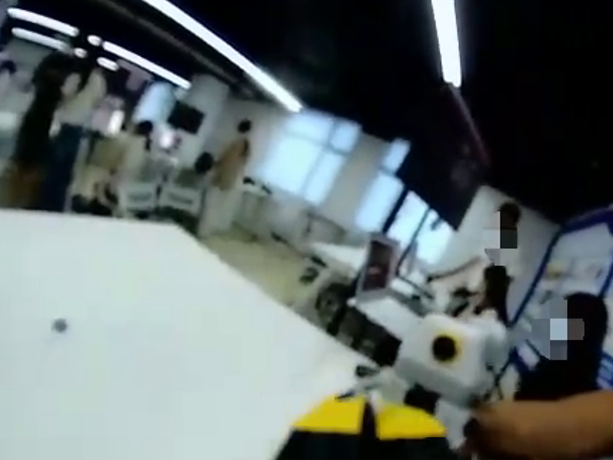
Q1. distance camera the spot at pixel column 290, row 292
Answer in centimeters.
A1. 313.2 centimeters.

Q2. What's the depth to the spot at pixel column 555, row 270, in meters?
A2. 2.650 meters.

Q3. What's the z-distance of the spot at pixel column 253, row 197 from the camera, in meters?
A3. 4.492 meters.

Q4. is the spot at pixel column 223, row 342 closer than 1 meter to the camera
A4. Yep.

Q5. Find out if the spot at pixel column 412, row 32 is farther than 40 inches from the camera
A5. Yep.

